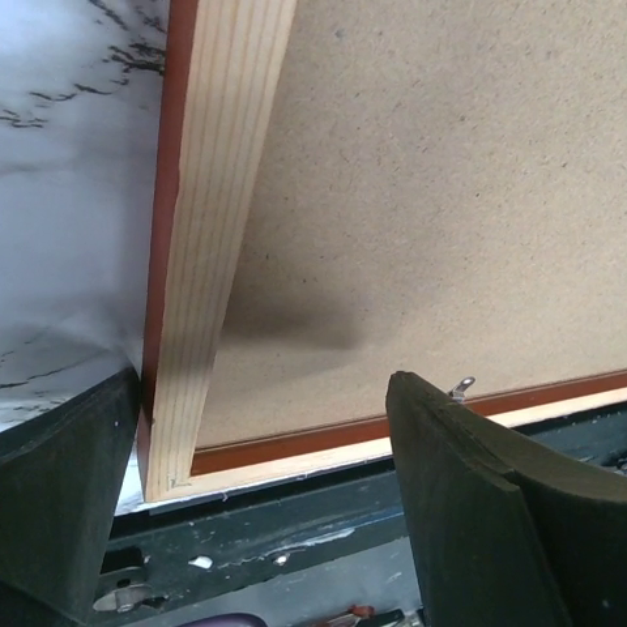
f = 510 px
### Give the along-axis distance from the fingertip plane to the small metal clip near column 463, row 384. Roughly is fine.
approximately 4 centimeters

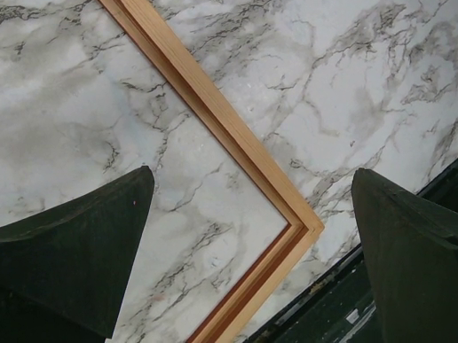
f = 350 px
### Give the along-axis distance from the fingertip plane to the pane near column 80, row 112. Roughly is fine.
approximately 7 centimeters

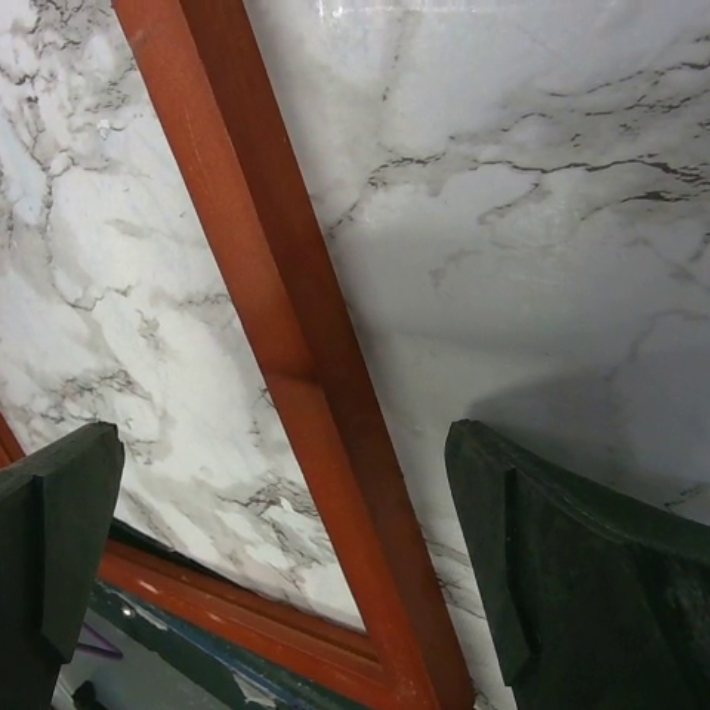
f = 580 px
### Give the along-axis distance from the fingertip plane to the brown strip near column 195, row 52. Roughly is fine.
approximately 5 centimeters

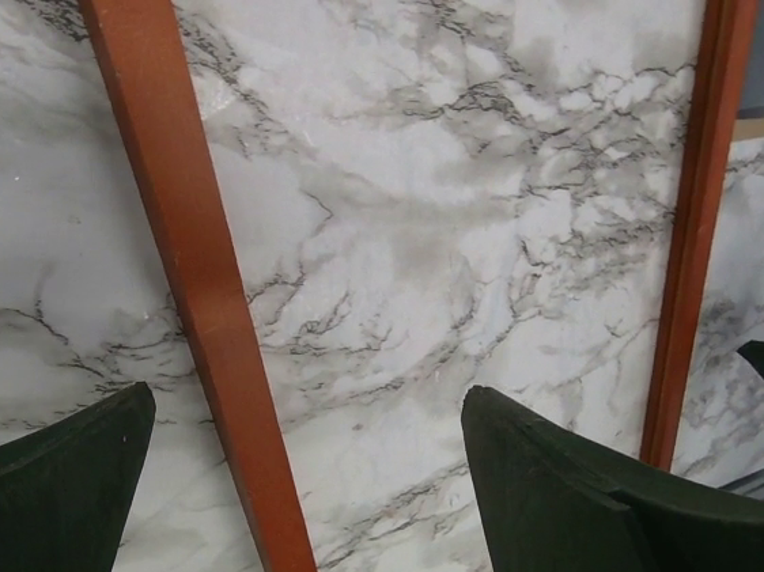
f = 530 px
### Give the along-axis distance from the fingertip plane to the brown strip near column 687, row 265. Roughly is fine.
approximately 18 centimeters

